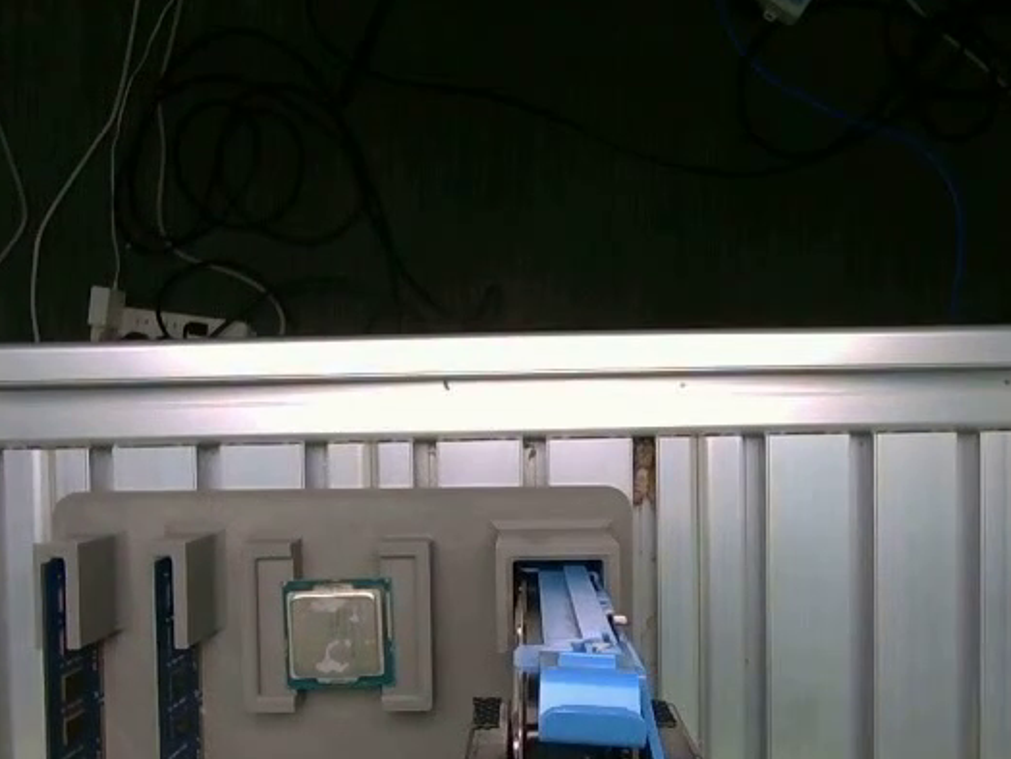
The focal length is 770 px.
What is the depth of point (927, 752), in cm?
28.1
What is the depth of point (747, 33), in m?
1.09
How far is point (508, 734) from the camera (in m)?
0.13
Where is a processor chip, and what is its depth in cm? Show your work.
Pixel: (338, 647)
Endpoints: (336, 582), (339, 686)
Size in the image = √((339 - 336)² + (686 - 582)²) = 104 px
True size ≈ 3.6 cm
Distance from the camera = focal length · true size / size in the image = 770 · 3.6 / 104 = 26.7 cm
